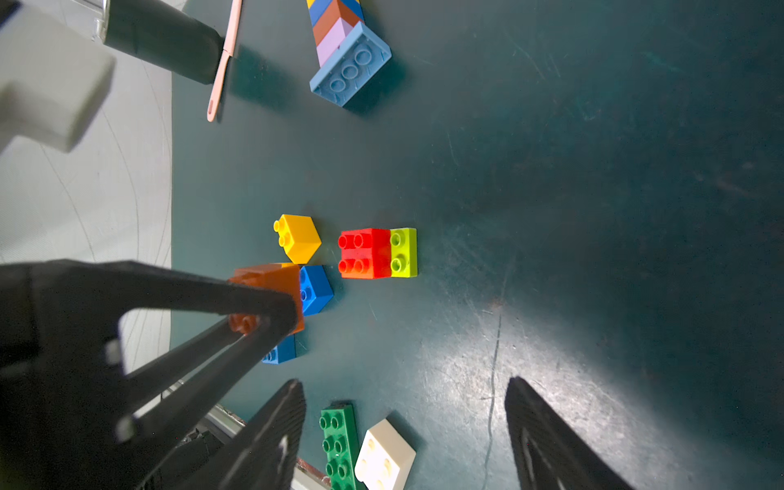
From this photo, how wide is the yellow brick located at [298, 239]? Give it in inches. Approximately 1.3 inches.
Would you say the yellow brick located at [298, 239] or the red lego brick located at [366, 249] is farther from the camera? The yellow brick.
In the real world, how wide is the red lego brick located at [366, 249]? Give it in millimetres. Approximately 37 millimetres.
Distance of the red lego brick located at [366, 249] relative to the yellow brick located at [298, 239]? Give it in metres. Approximately 0.089 metres.
